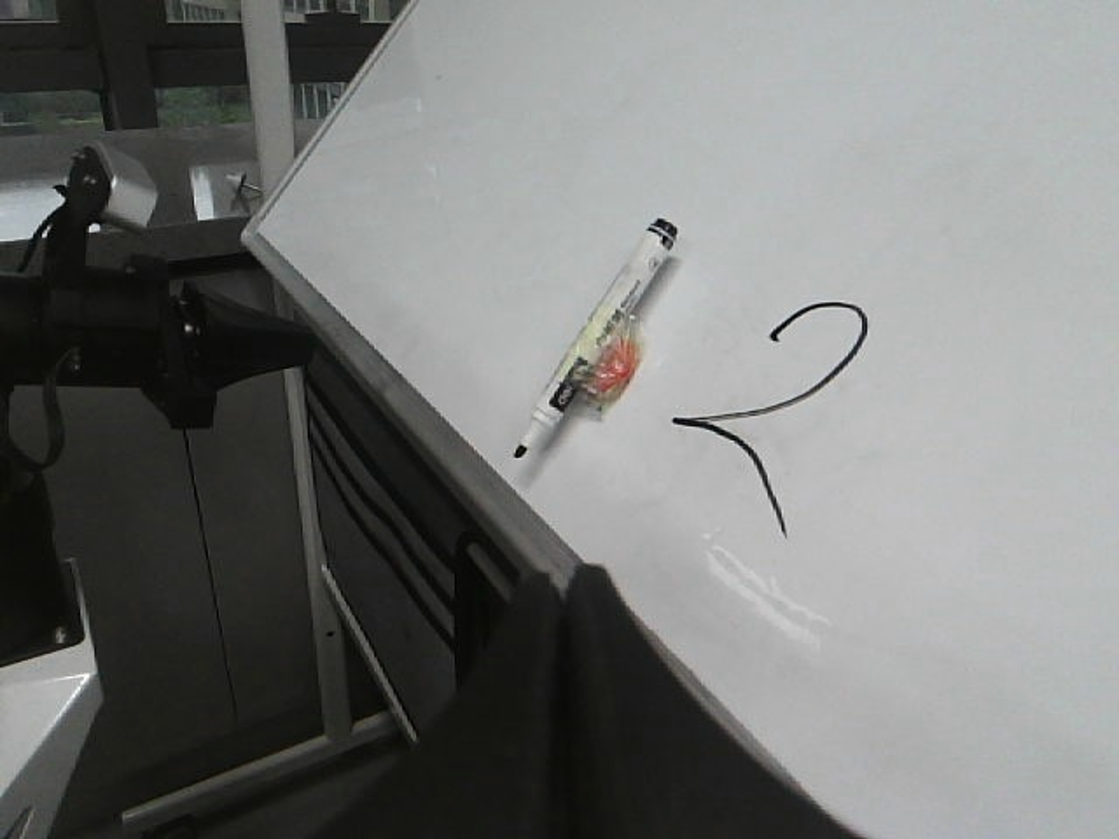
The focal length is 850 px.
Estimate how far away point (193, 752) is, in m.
1.236
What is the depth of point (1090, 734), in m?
0.241
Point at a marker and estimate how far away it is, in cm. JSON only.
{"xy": [635, 278], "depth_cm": 41.9}
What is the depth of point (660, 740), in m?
0.074
